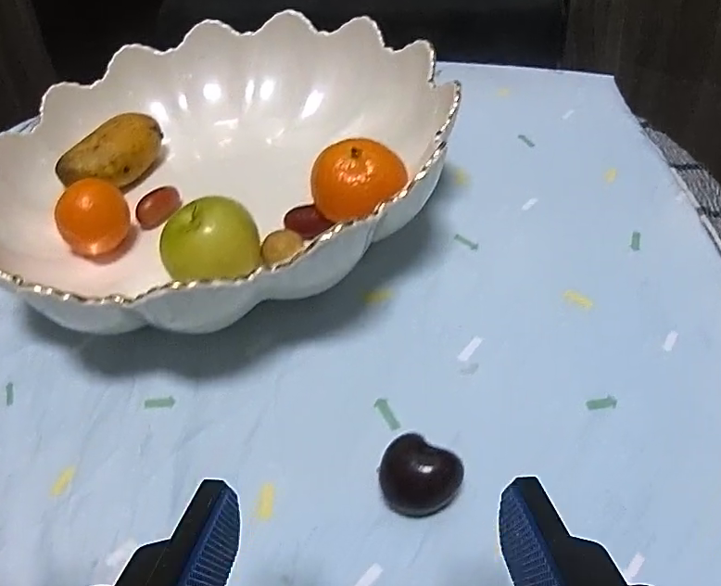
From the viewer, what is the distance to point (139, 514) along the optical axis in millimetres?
205

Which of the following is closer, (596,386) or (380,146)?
(596,386)

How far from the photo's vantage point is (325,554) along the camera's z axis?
0.190m

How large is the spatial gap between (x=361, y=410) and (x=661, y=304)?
0.507ft

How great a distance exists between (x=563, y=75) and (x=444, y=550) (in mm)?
382

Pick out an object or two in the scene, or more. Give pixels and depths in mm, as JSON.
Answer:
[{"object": "dark cherry", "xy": [421, 474], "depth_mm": 189}]

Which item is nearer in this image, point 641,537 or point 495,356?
point 641,537

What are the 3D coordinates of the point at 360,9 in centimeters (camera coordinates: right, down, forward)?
(0.0, -28.4, 52.6)

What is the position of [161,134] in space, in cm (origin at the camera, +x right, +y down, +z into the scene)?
(-13.3, -10.8, 36.0)

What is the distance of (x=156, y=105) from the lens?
0.381 meters

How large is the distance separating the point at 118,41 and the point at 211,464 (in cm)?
55.3

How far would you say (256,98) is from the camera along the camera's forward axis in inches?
15.29

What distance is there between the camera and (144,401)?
24.4cm

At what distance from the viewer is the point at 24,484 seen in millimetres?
214

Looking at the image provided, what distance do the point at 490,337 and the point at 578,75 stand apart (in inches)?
11.24

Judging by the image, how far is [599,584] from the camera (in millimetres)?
77

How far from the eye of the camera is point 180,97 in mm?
385

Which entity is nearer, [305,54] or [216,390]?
[216,390]
